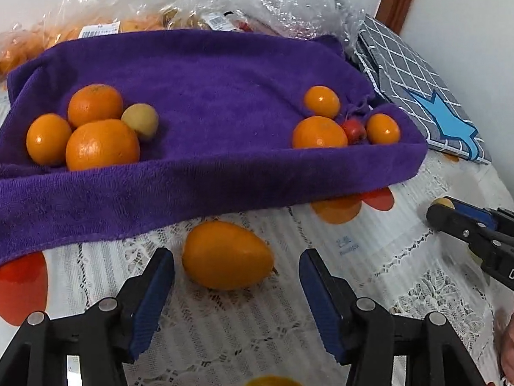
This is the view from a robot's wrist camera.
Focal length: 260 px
[request] Which direction, right or left, gets the small yellow-green fruit at (140, 121) over to the oval orange fruit at (227, 255)?
[a] right
[b] left
[reply] a
[request] Is the oval orange fruit at (227, 255) narrower than 3 inches or not?
[a] Yes
[b] No
[reply] a
[request] Toward the small red fruit at (354, 131): must the purple towel at (199, 96) shift left or right in the frame?
[a] left
[b] right
[reply] b
[request] In this wrist-camera image, is the small red fruit at (354, 131) closer to the camera than the oval orange fruit at (227, 255) or farther from it?
[a] closer
[b] farther
[reply] b
